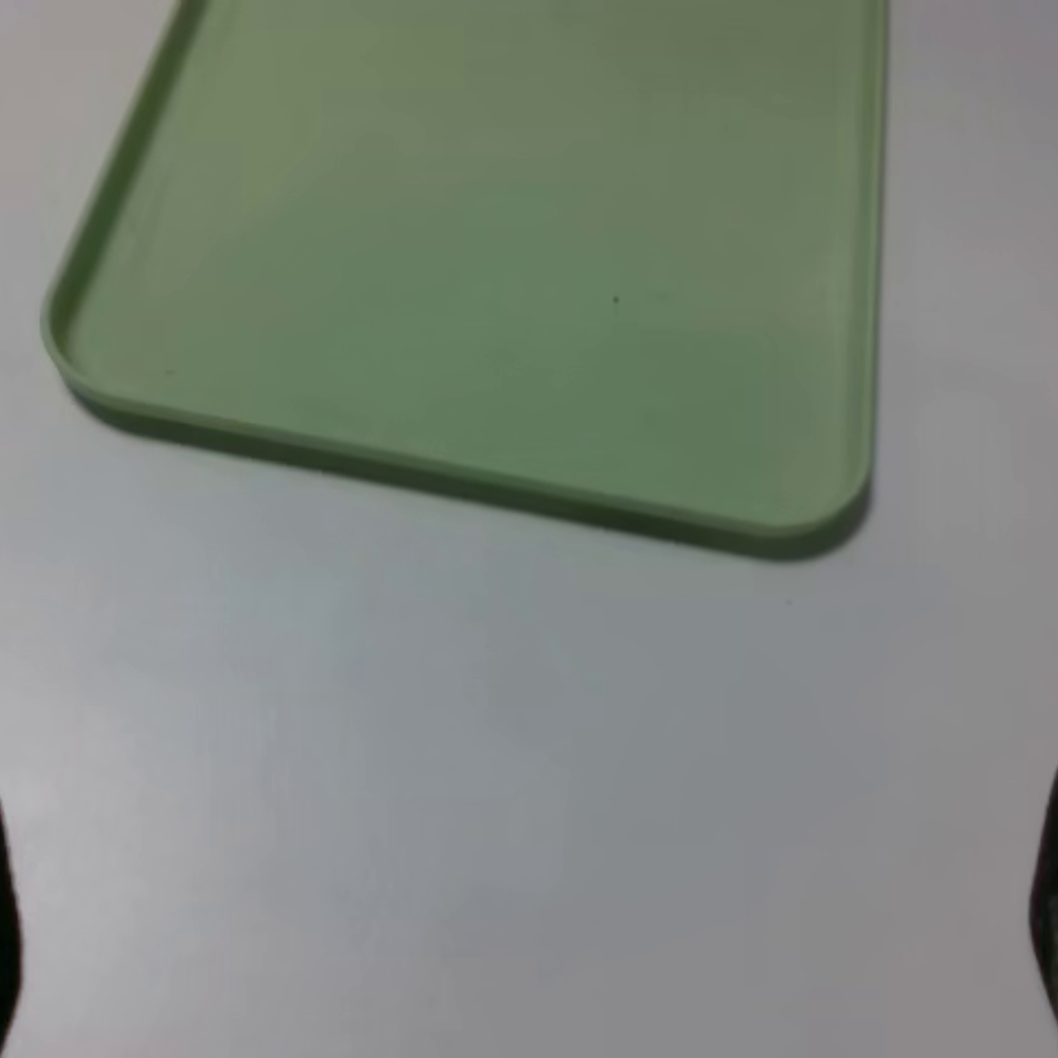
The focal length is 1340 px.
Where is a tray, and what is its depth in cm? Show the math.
Pixel: (488, 265)
Opposite edges: (71, 252), (875, 279)
Span in pixels = √((875 − 71)² + (279 − 252)²) = 804 px
Real span ≈ 27.4 cm
Depth = focal length × real span ÷ span in pixels = 1340 × 27.4 ÷ 804 = 45.7 cm
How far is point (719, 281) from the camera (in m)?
0.467
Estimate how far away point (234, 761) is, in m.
0.366
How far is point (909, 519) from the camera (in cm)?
42.4
